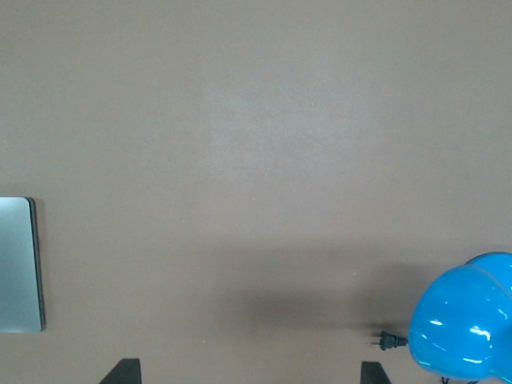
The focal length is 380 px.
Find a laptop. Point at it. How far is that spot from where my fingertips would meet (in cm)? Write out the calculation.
Where the fingertips would meet: at (255, 369), depth ≈ 16.4 cm
Laptop: at (5, 295), depth ≈ 57.6 cm
Ahead = object depth - fingertip depth = 57.6 - 16.4 = 41.2 cm
Right of the fingertips ≈ -41.6 cm
Down from the fingertips ≈ 3.6 cm
Total distance = √(ahead² + right² + down²) = √(41.2² + (-41.6)² + 3.6²) = 58.7 cm
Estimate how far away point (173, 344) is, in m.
0.588
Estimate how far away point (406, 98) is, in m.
0.524
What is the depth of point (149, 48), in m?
0.523
